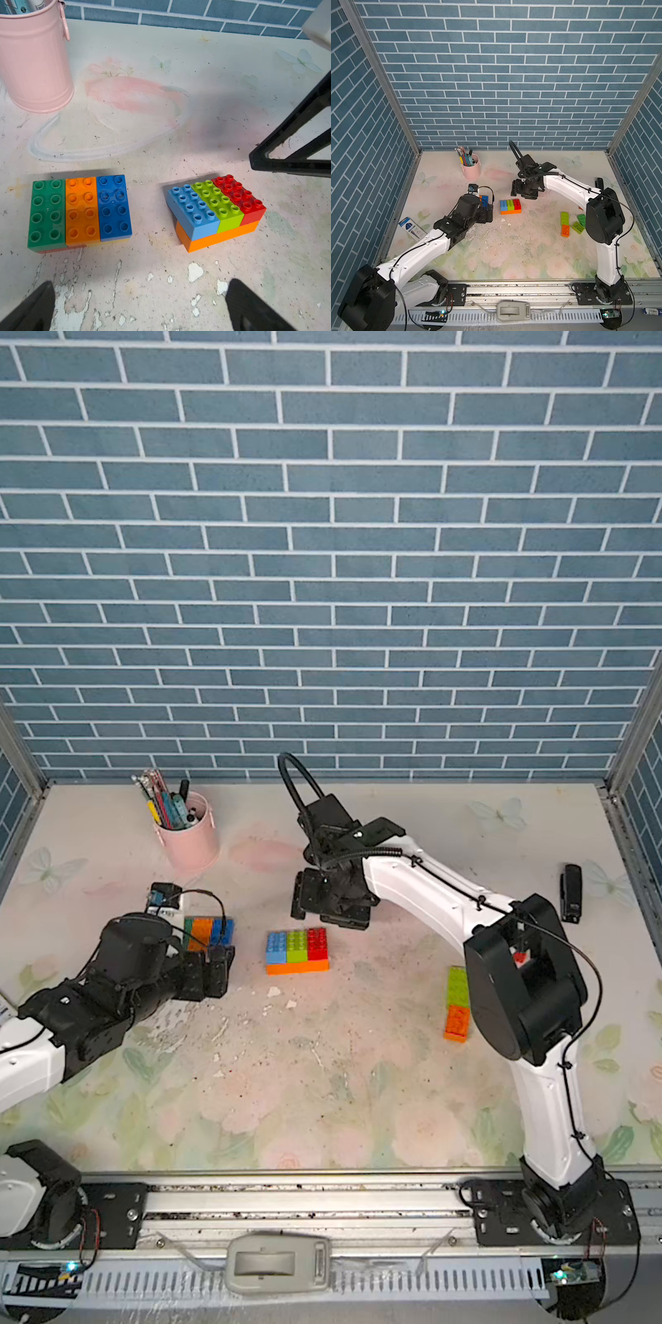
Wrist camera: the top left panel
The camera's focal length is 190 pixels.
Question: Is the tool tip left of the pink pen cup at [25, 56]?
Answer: no

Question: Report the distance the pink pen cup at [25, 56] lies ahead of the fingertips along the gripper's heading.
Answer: Something like 179 mm.

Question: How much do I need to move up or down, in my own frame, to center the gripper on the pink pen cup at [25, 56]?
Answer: The pink pen cup at [25, 56] is 106 mm up.

